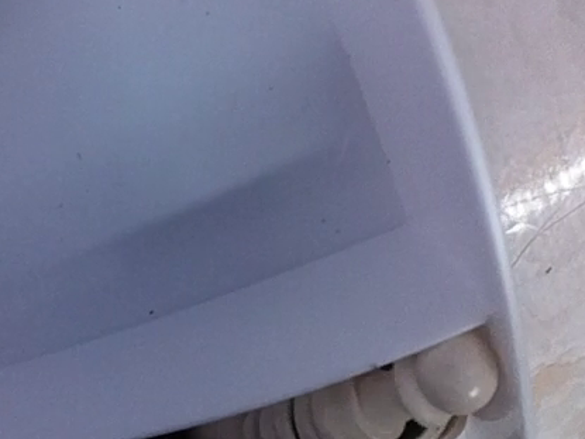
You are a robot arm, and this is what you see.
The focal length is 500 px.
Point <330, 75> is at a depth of 7 centimeters.
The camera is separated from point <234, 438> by 8 centimeters.
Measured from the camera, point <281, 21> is 7 centimeters away.
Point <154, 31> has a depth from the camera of 7 centimeters.
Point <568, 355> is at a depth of 10 centimeters.
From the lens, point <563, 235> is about 9 centimeters away.
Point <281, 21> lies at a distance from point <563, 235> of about 7 centimeters.
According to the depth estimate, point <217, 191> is 8 centimeters from the camera.
